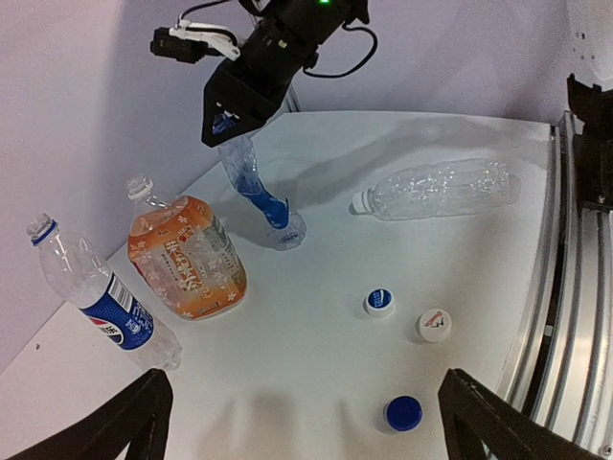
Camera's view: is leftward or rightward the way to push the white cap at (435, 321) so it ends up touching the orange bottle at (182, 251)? leftward
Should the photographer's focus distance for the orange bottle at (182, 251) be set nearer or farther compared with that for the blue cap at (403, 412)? farther
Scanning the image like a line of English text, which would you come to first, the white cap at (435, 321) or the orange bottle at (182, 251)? the orange bottle
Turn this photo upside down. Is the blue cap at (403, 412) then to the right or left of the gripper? left
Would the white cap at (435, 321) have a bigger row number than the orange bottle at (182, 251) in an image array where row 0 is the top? yes
